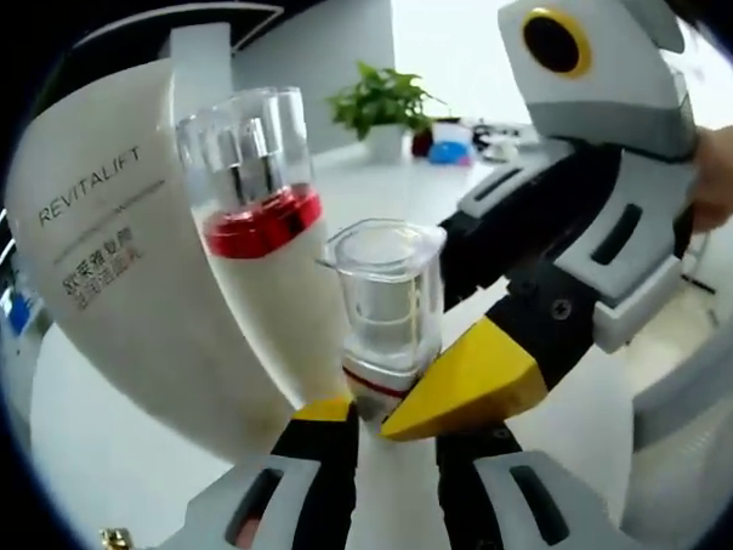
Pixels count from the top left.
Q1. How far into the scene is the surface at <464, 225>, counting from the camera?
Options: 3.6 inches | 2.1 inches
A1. 3.6 inches

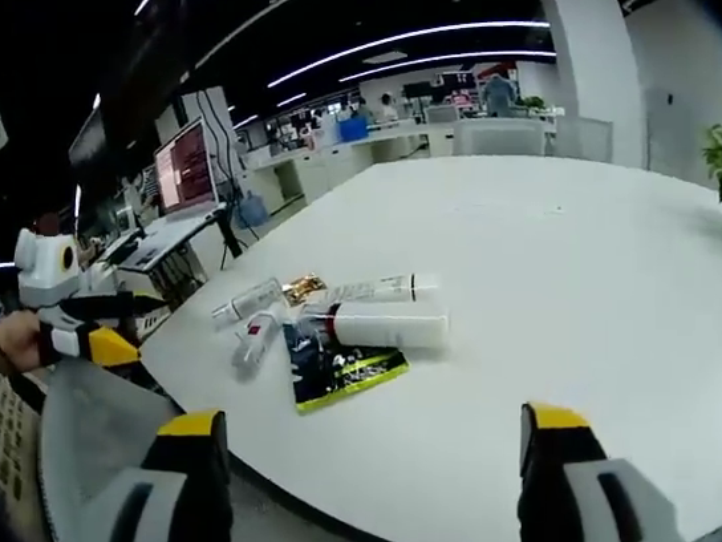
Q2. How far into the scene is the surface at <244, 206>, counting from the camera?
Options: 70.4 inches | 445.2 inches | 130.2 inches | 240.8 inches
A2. 130.2 inches

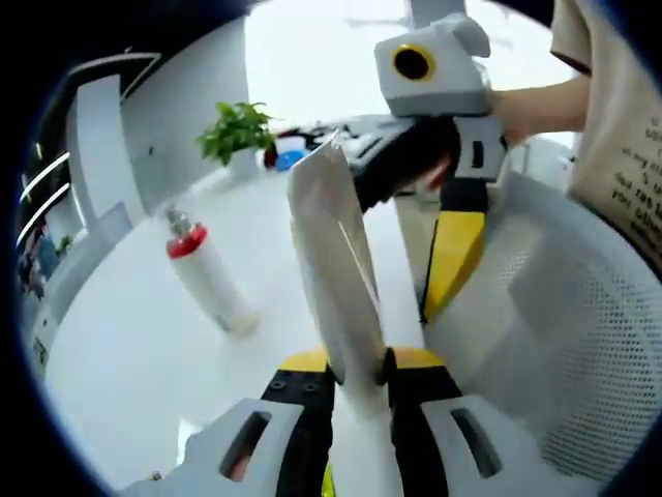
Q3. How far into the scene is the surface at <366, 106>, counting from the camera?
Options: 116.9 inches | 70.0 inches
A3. 70.0 inches

